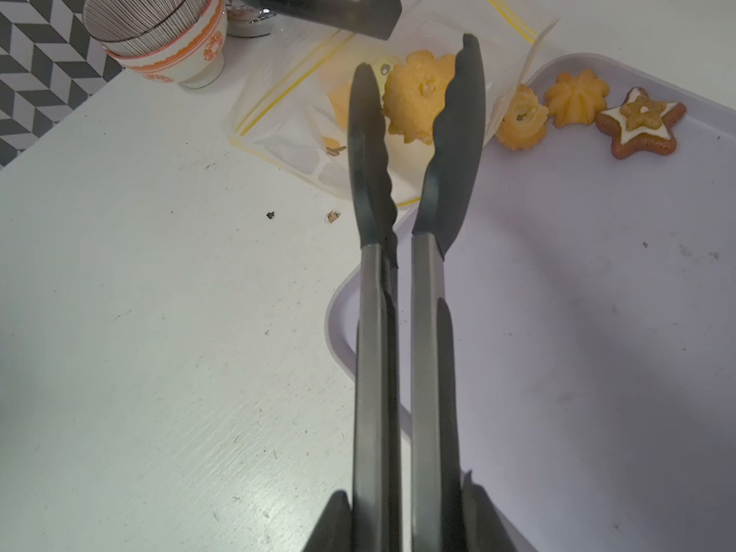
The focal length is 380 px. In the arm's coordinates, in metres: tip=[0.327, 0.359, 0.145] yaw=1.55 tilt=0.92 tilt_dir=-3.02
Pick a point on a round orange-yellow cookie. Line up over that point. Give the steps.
Round orange-yellow cookie: at (575, 99)
Going straight down, the gripper lands at: (374, 507)
Gap right in the picture ≈ 0.122 m
Gap up in the picture ≈ 0.235 m
Picture right, in the arm's axes = (cos(yaw), sin(yaw)) = (cos(1.55), sin(1.55)) = (0.021, 1.000)
Picture up, in the arm's axes = (-sin(yaw), cos(yaw)) = (-1.000, 0.021)
Move = gap right × picture right + gap up × picture up = 0.122 × (0.021, 1.000) + 0.235 × (-1.000, 0.021) = (-0.232, 0.127) m
Target = tip + move = (0.327, 0.359) + (-0.232, 0.127) = (0.095, 0.486) m
Length of the move = √((-0.232)² + 0.127²) = 0.264 m
Lined up before the move (within 0.02 m)? 0.264 ≥ 0.02, so no
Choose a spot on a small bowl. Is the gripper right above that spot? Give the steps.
Small bowl: at (189, 63)
Going straight down, the gripper lands at: (374, 507)
Gap right in the picture ≈ -0.190 m
Gap up in the picture ≈ 0.325 m
Picture right, in the arm's axes = (cos(yaw), sin(yaw)) = (cos(1.55), sin(1.55)) = (0.021, 1.000)
Picture up, in the arm's axes = (-sin(yaw), cos(yaw)) = (-1.000, 0.021)
Move = gap right × picture right + gap up × picture up = -0.190 × (0.021, 1.000) + 0.325 × (-1.000, 0.021) = (-0.329, -0.183) m
Target = tip + move = (0.327, 0.359) + (-0.329, -0.183) = (-0.002, 0.176) m
Length of the move = √((-0.329)² + (-0.183)²) = 0.376 m
Lined up (within 0.02 m)? 0.376 ≥ 0.02, so no
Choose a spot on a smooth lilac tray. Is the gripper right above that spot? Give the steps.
Smooth lilac tray: at (678, 298)
Going straight down, the gripper lands at: (374, 507)
Gap right in the picture ≈ 0.151 m
Gap up in the picture ≈ 0.095 m
Picture right, in the arm's axes = (cos(yaw), sin(yaw)) = (cos(1.55), sin(1.55)) = (0.021, 1.000)
Picture up, in the arm's axes = (-sin(yaw), cos(yaw)) = (-1.000, 0.021)
Move = gap right × picture right + gap up × picture up = 0.151 × (0.021, 1.000) + 0.095 × (-1.000, 0.021) = (-0.092, 0.153) m
Target = tip + move = (0.327, 0.359) + (-0.092, 0.153) = (0.235, 0.512) m
Length of the move = √((-0.092)² + 0.153²) = 0.179 m
Lined up (within 0.02 m)? 0.179 ≥ 0.02, so no
